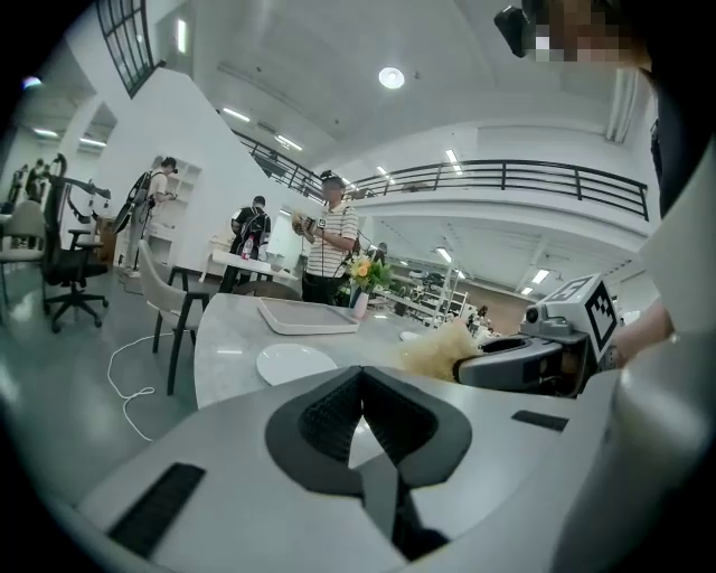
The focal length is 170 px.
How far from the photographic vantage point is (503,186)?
2.08m

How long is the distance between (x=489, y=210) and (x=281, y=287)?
306.7 centimetres

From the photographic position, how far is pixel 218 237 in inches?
98.17

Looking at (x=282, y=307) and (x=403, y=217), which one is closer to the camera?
(x=282, y=307)

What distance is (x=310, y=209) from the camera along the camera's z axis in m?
5.07

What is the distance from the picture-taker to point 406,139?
11.221 feet

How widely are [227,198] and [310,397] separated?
3.72m

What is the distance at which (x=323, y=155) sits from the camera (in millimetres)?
5008

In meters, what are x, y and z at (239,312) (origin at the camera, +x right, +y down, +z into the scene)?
(-0.345, 0.080, 0.426)

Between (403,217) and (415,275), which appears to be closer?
(415,275)

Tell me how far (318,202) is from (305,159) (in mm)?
1744

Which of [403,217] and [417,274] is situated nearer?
[417,274]

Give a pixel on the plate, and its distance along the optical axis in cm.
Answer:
(297,364), 30.1 cm

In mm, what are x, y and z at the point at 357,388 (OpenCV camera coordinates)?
(-1, 63, 94)

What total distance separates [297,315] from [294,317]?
0.076ft

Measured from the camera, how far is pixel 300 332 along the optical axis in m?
0.43

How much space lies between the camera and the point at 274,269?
4.593 ft

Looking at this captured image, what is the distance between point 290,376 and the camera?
0.26m
